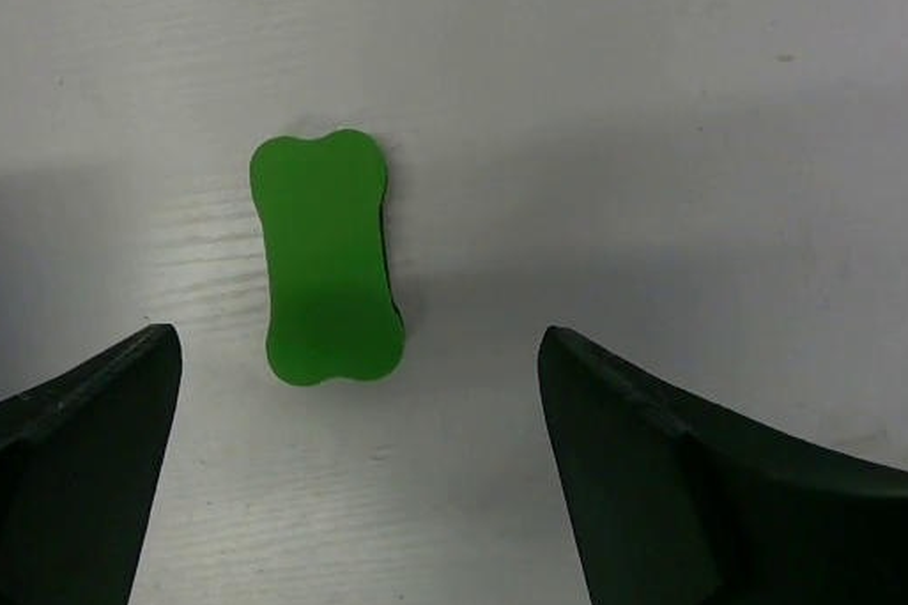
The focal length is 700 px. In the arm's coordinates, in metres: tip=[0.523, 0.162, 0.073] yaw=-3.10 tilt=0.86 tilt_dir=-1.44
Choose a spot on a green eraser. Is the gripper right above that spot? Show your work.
Green eraser: pixel (323, 259)
Where the gripper would land: (364, 308)
Error right in the picture ~ -0.011 m
Error up in the picture ~ 0.013 m
Picture right, in the arm's axes = (cos(yaw), sin(yaw)) = (cos(-3.10), sin(-3.10)) = (-0.999, -0.042)
Picture up, in the arm's axes = (-sin(yaw), cos(yaw)) = (0.042, -0.999)
Move = error right * picture right + error up * picture up = -0.011 * (-0.999, -0.042) + 0.013 * (0.042, -0.999) = (0.012, -0.013) m
Target = tip + move = (0.523, 0.162) + (0.012, -0.013) = (0.535, 0.149) m
Length of the move = sqrt(0.012**2 + (-0.013)**2) = 0.018 m
Lined up (within 0.02 m)? 0.018 < 0.02, so yes
